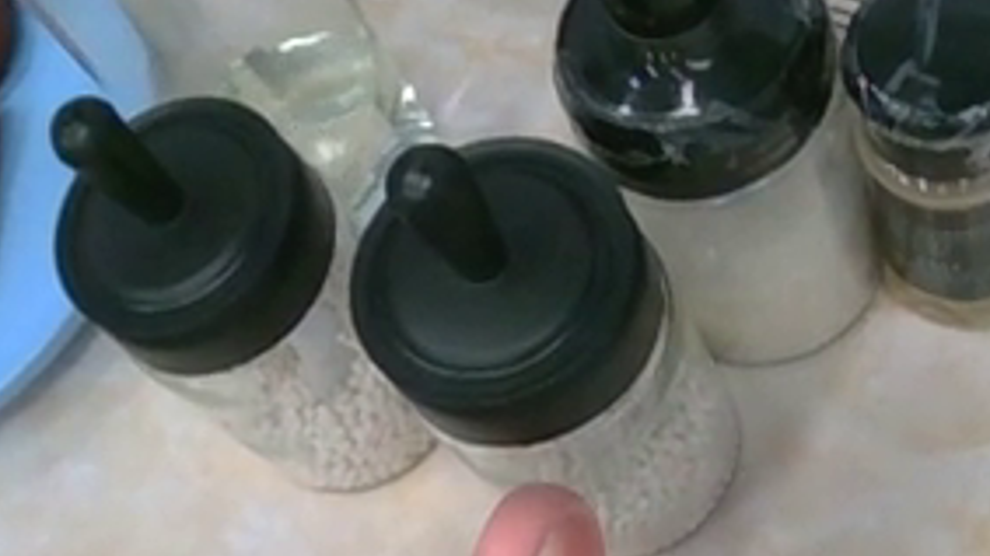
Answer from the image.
(1) If this photo were rotated 180 degrees, which would then sit nearer the top edge, the black-lidded jar seen at <953, 36> or the black cap seen at <512, 305>?
Solution: the black cap
(2) After a left-right flip of the picture, where would the black cap seen at <512, 305> sit relative to the black-lidded jar seen at <953, 36>: right or left?
Solution: right
(3) Is a small leftward camera yaw a good way to centre the black-lidded jar seen at <953, 36>?
Solution: no
